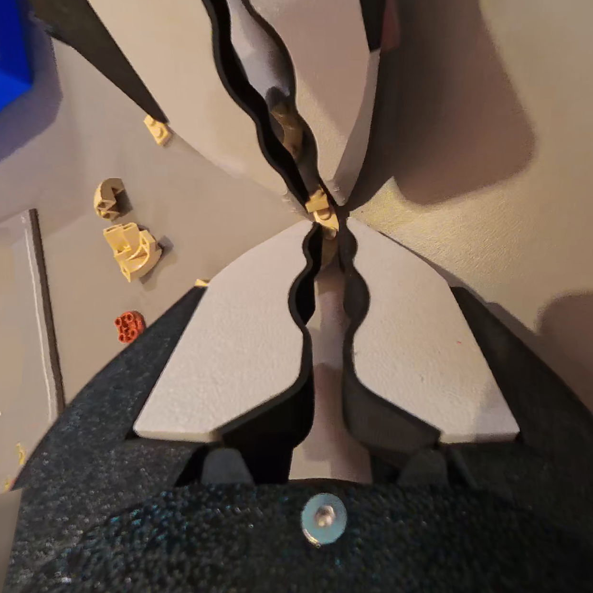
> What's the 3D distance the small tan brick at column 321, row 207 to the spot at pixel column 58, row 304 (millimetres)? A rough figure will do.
around 171mm
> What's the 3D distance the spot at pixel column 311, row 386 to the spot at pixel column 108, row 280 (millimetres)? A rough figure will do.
around 165mm
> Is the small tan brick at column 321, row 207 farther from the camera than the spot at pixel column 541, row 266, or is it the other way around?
the small tan brick at column 321, row 207
